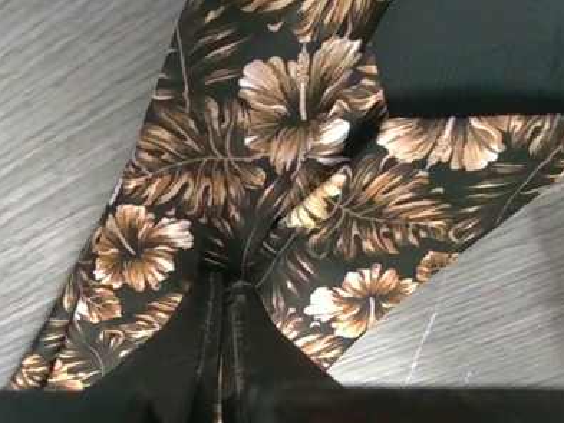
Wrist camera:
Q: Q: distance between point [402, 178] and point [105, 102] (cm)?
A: ~6.4cm
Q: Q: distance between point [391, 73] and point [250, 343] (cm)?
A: ~6.0cm
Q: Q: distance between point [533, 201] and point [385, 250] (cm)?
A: ~3.4cm
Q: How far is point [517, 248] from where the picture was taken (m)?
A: ~0.149m
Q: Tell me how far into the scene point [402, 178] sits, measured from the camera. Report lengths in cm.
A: ~13.2cm
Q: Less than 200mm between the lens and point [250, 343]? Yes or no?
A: yes
